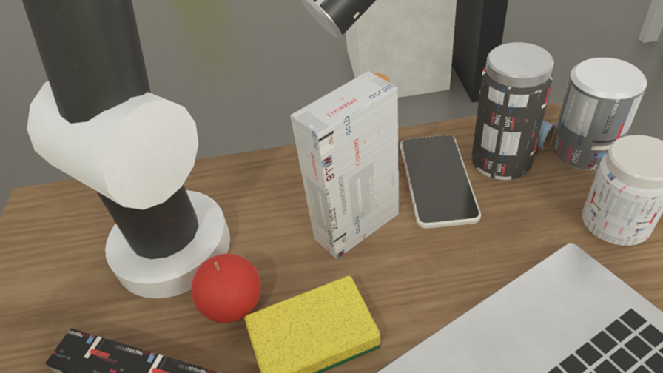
**Question:** I need to know: is the jar at <627, 192> nearer the camera than the phone at <439, 182> is?
**Answer:** Yep

**Question:** Which is nearer to the camera, would you say: the can at <596, 110> or the sponge at <313, 330>?
**Answer:** sponge

**Question:** The can at <596, 110> and the jar at <627, 192>: distance? Use centimeters.
**Answer:** 10.8

**Question:** Which of the surface at <405, 46> and the surface at <552, 369> is at the greater distance from the camera?
**Answer:** surface at <405, 46>

**Question:** What is the distance between the camera and the surface at <462, 32>? Use centimeters.
**Answer:** 219.4

**Question:** i need the depth for the surface at <359, 217>
Use centimeters.
**Answer:** 53.6

**Question:** Which of the two, the surface at <463, 199> or the surface at <261, 139>, is further from the camera?
**Answer:** surface at <261, 139>

